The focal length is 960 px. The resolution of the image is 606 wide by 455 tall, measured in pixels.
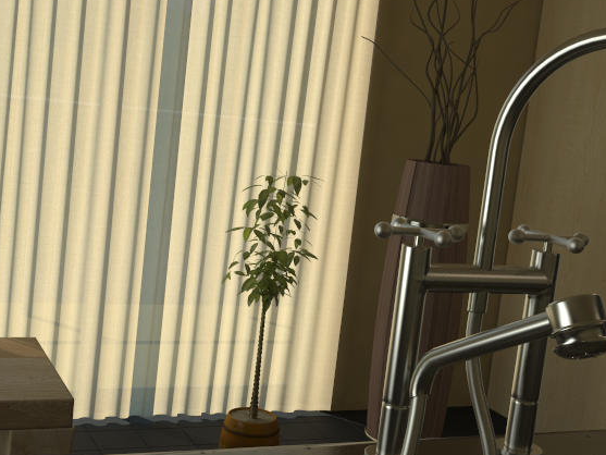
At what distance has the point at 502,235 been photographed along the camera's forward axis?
372 centimetres

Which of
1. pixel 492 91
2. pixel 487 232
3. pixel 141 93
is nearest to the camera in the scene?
pixel 487 232

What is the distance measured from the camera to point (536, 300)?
104 cm

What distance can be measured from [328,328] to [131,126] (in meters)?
1.01

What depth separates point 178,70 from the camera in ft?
9.94

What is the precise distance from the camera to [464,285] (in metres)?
0.99

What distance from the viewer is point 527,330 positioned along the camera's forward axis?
2.82 feet

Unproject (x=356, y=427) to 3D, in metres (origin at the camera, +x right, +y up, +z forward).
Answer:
(0.19, -0.70, 3.38)

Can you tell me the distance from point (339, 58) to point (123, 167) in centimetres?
82

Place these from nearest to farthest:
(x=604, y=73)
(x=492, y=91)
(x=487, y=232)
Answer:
(x=487, y=232)
(x=604, y=73)
(x=492, y=91)

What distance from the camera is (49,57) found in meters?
2.87

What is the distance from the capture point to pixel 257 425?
257 cm

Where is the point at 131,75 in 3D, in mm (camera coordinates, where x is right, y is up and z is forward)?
(-531, 468, 2962)

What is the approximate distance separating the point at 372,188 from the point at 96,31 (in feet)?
3.70

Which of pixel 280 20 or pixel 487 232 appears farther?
pixel 280 20

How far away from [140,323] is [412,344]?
2.26m

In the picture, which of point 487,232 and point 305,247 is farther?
point 305,247

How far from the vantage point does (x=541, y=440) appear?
1124 millimetres

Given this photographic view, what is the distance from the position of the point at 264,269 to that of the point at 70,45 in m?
0.94

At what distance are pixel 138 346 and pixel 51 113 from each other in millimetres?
808

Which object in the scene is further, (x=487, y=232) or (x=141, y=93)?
(x=141, y=93)

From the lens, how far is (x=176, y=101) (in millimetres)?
3040

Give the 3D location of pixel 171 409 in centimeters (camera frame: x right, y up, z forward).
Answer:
(-44, -61, 321)
